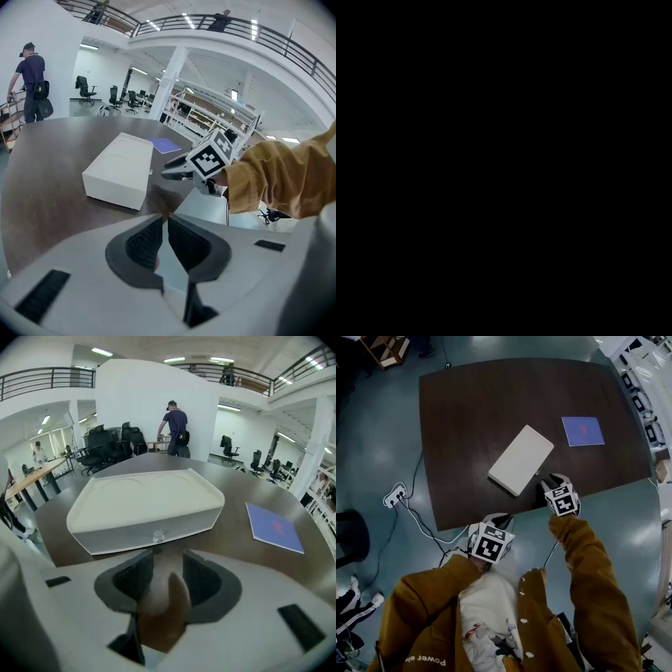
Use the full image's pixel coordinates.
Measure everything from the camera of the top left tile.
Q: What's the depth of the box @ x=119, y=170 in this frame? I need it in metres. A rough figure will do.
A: 0.22
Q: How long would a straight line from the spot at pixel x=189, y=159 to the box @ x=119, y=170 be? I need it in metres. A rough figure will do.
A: 0.16
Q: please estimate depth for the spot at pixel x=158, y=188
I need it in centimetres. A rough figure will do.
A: 34
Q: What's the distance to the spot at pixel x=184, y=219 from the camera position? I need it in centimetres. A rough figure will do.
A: 9
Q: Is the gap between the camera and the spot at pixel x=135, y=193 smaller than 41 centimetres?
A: yep
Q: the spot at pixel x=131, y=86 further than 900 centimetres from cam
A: nope
